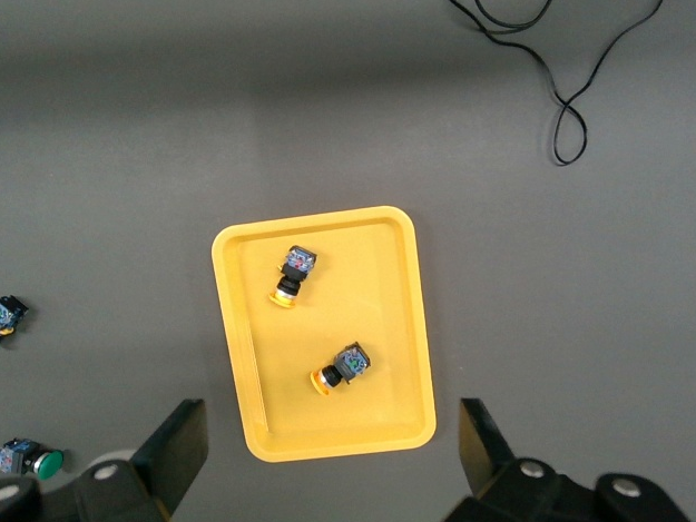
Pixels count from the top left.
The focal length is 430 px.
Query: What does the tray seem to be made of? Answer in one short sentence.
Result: It seems to be made of plastic.
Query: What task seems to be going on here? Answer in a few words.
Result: Sorting small objects into a tray
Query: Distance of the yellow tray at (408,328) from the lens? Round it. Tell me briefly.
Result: Maybe 59 centimetres.
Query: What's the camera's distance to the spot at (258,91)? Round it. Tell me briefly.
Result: 56 centimetres, roughly.
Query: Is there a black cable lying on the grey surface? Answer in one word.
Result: Yes
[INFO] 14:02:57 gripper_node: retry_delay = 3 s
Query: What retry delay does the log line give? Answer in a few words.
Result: 3 s
